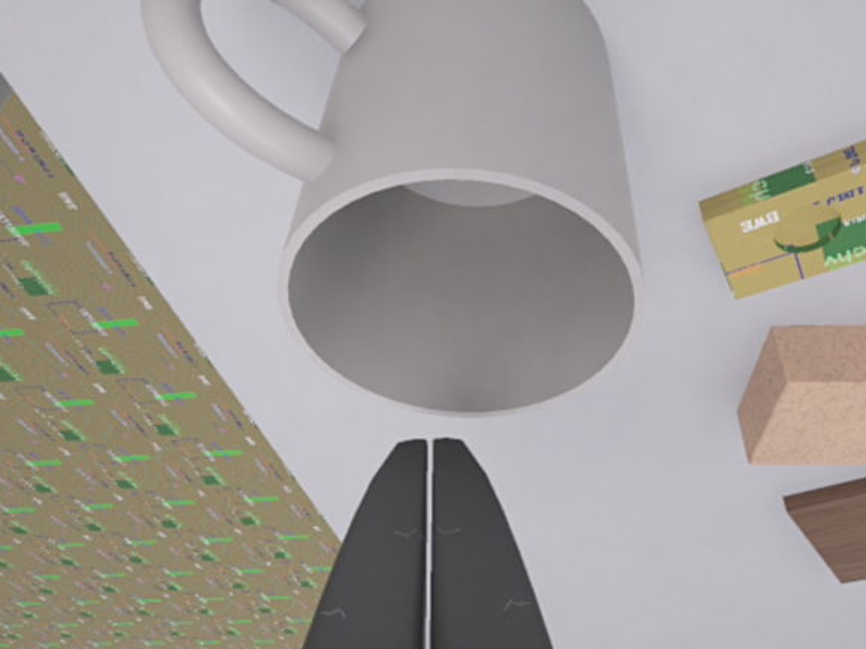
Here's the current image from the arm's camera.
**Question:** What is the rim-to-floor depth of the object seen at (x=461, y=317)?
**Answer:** approximately 7.5 cm

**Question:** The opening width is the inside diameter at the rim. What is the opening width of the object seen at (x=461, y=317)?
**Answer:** approximately 6.9 cm

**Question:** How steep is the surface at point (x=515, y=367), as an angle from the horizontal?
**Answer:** approximately 90 degrees

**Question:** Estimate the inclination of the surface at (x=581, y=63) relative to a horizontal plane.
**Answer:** approximately 89 degrees

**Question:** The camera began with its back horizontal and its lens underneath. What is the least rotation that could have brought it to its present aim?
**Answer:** approximately 50 degrees

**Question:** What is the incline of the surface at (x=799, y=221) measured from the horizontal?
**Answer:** approximately 0 degrees

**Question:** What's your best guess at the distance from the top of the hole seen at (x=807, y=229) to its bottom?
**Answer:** approximately 0.3 cm

